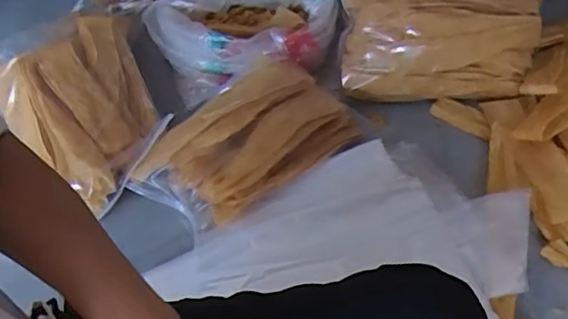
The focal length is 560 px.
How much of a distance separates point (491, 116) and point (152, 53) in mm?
790

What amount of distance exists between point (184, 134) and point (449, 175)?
19.56 inches

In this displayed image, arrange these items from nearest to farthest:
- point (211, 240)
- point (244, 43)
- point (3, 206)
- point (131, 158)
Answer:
point (3, 206) < point (211, 240) < point (131, 158) < point (244, 43)

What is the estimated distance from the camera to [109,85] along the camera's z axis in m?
1.16

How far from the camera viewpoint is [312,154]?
1051 mm

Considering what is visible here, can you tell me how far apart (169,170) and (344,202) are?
32.1 centimetres

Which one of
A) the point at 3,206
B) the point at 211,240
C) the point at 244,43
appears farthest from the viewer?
the point at 244,43

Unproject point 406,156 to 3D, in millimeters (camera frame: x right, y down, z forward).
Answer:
(234, -6, 1076)

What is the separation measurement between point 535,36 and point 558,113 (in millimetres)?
165

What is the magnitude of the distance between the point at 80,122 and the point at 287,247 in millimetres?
481

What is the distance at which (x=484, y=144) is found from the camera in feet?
3.50

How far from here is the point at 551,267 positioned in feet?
3.03

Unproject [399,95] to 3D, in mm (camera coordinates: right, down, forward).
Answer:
(239, -132, 1159)

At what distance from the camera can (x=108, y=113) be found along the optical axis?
1103mm

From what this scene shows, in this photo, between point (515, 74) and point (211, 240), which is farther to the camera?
point (515, 74)

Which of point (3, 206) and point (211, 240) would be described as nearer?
point (3, 206)

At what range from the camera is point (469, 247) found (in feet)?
3.00

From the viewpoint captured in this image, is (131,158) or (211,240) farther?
(131,158)

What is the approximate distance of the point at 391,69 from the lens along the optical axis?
3.687 ft

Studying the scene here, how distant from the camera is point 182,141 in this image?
101.9 centimetres

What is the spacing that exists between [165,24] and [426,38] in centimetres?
60.2

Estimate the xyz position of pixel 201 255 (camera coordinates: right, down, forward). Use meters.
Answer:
(-0.134, 0.156, 0.916)

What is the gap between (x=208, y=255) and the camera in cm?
90.8
